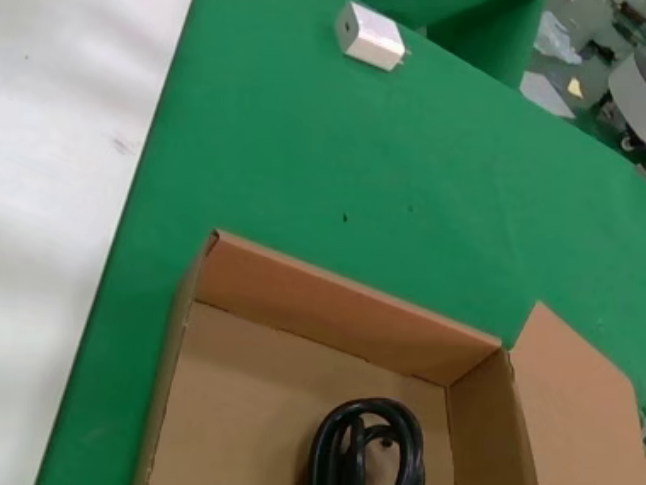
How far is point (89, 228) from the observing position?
1.116ft

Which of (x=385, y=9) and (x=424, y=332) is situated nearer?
(x=424, y=332)

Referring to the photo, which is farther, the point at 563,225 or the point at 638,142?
the point at 638,142

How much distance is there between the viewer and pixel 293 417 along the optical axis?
336 millimetres

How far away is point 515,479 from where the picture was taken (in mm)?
334

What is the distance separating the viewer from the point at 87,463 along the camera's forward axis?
271 millimetres

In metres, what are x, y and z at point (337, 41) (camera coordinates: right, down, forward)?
(0.013, -0.179, 0.595)

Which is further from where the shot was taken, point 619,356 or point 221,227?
point 619,356

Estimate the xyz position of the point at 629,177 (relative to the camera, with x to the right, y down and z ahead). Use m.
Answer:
(0.354, -0.075, 0.767)

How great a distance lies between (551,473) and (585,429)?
6.4 cm

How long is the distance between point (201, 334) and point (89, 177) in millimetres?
107

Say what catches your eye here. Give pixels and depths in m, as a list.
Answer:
- box floor (233, 456): 0.306 m

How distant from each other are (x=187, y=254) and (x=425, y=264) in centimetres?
18.1

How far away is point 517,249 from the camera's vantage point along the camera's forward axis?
0.547 m

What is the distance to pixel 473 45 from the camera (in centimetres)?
121.8

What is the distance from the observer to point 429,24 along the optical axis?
119.8 centimetres

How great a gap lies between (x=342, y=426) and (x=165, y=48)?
0.956 ft

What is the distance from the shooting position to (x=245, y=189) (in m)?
0.418
